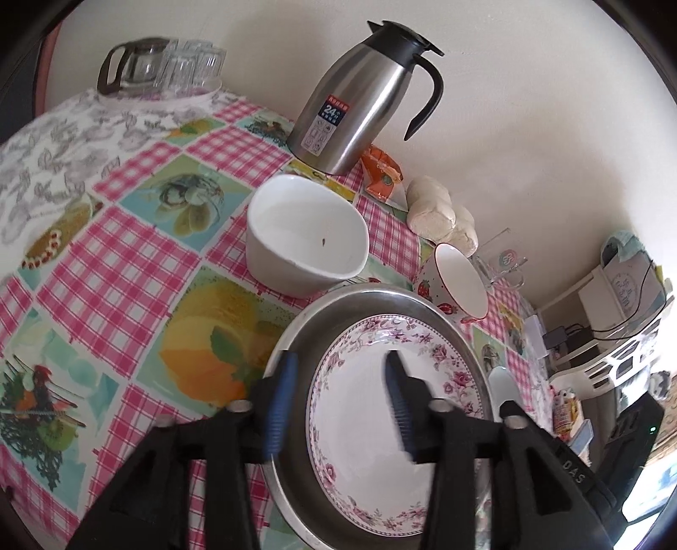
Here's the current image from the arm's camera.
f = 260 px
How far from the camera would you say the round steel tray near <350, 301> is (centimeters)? 19.9 centimeters
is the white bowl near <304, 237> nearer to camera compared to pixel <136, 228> No
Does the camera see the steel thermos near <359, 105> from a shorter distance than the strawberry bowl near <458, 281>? Yes
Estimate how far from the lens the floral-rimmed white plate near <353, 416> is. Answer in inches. 6.9 inches
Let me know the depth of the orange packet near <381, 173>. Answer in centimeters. 39.5 centimeters
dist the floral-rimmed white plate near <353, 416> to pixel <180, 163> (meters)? 0.326 meters
